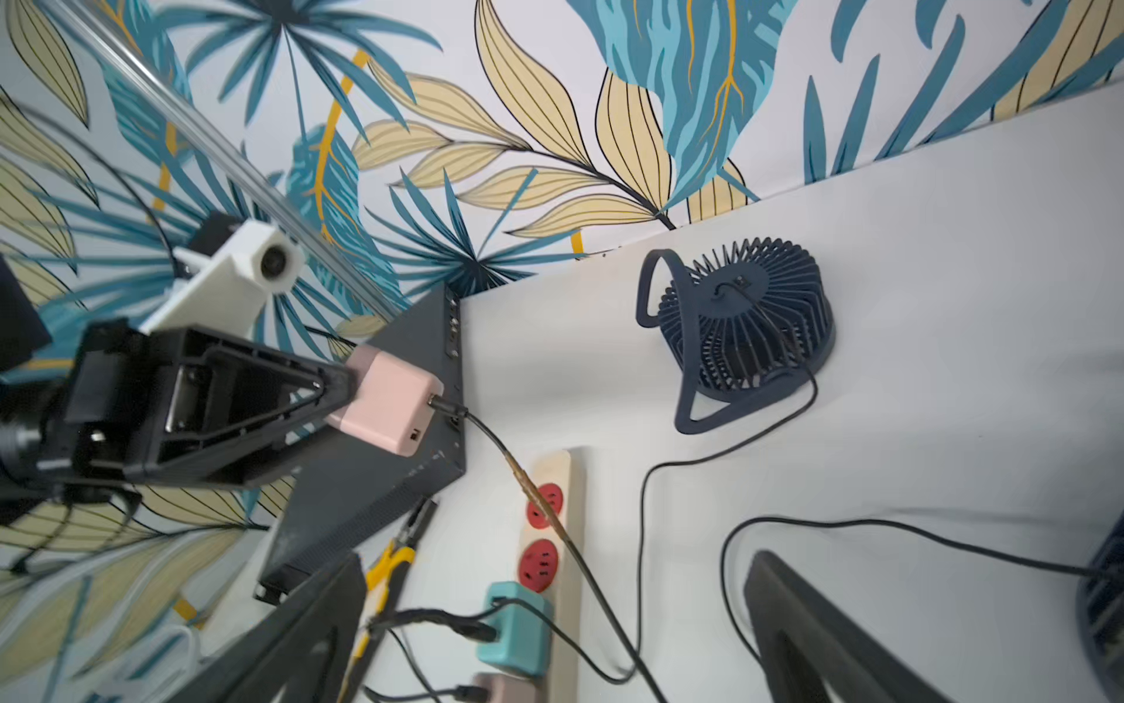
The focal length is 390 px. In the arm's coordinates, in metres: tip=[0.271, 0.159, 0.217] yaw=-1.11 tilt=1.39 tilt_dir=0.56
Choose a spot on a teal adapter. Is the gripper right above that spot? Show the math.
Teal adapter: at (517, 652)
Going straight down, the gripper lands: below the image
Error right in the image ≈ -0.109 m
Error up in the image ≈ 0.035 m
Image right, in the arm's axes = (cos(yaw), sin(yaw)) = (cos(-1.11), sin(-1.11)) = (0.445, -0.896)
Image up, in the arm's axes = (-sin(yaw), cos(yaw)) = (0.896, 0.445)
Move = error right × image right + error up × image up = -0.109 × (0.445, -0.896) + 0.035 × (0.896, 0.445) = (-0.017, 0.113) m
Target = tip + move = (0.271, 0.159) + (-0.017, 0.113) = (0.254, 0.272) m
Distance to move = √((-0.017)² + 0.113²) = 0.114 m
Lined up (within 0.02 m)? 0.114 ≥ 0.02, so no
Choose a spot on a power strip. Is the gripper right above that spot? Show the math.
Power strip: at (548, 572)
Going straight down, the gripper lands: below the image
Error right in the image ≈ -0.108 m
Error up in the image ≈ 0.090 m
Image right, in the arm's axes = (cos(yaw), sin(yaw)) = (cos(-1.11), sin(-1.11)) = (0.445, -0.896)
Image up, in the arm's axes = (-sin(yaw), cos(yaw)) = (0.896, 0.445)
Move = error right × image right + error up × image up = -0.108 × (0.445, -0.896) + 0.090 × (0.896, 0.445) = (0.033, 0.137) m
Target = tip + move = (0.271, 0.159) + (0.033, 0.137) = (0.304, 0.296) m
Distance to move = √(0.033² + 0.137²) = 0.141 m
Lined up (within 0.02 m)? 0.141 ≥ 0.02, so no
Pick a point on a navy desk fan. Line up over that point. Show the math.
Navy desk fan: at (720, 326)
Going straight down, the gripper lands: below the image
Error right in the image ≈ 0.072 m
Error up in the image ≈ 0.213 m
Image right, in the arm's axes = (cos(yaw), sin(yaw)) = (cos(-1.11), sin(-1.11)) = (0.445, -0.896)
Image up, in the arm's axes = (-sin(yaw), cos(yaw)) = (0.896, 0.445)
Move = error right × image right + error up × image up = 0.072 × (0.445, -0.896) + 0.213 × (0.896, 0.445) = (0.223, 0.030) m
Target = tip + move = (0.271, 0.159) + (0.223, 0.030) = (0.494, 0.189) m
Distance to move = √(0.223² + 0.030²) = 0.225 m
Already lined up (within 0.02 m)? 0.225 ≥ 0.02, so no
